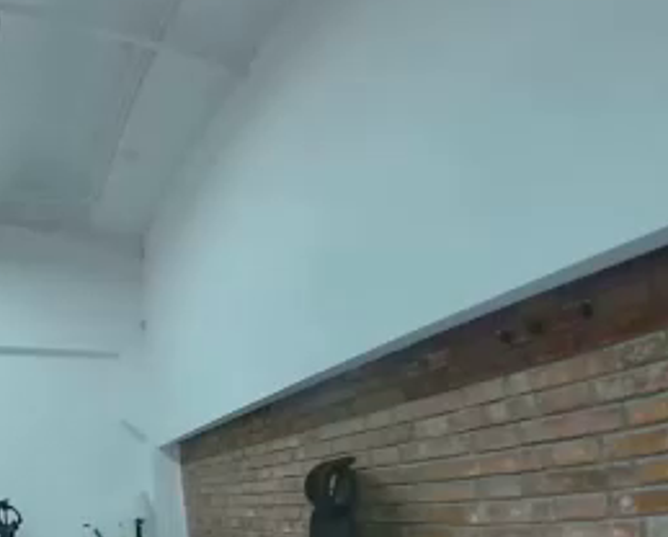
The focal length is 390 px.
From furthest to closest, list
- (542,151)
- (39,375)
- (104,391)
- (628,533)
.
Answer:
(104,391)
(39,375)
(542,151)
(628,533)

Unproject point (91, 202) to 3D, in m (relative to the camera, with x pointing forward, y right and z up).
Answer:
(2.532, -1.629, 0.538)

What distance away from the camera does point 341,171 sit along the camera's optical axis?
1263mm

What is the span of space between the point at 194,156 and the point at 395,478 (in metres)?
2.115

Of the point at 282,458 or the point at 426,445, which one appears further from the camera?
the point at 282,458

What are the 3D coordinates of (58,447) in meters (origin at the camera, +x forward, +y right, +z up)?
(1.797, -1.626, -0.924)

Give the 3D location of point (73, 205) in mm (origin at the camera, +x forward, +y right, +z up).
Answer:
(2488, -1748, 533)

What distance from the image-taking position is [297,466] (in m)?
1.301

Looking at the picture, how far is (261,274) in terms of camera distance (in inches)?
58.79

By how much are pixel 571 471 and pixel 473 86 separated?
907 millimetres

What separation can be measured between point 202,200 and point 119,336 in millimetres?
1150

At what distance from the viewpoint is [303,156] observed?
1.445 meters

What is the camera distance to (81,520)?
164.6 centimetres

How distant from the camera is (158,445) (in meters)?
2.111

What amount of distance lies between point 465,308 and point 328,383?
630 mm

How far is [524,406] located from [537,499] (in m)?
0.210

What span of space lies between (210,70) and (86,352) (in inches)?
70.77

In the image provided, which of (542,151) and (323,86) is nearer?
(542,151)

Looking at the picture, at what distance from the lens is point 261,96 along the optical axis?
1816mm

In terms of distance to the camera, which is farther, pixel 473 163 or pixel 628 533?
pixel 473 163

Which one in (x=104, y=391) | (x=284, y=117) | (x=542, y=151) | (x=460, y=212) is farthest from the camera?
(x=104, y=391)

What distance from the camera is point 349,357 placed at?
1051mm

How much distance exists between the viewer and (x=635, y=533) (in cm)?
52.1
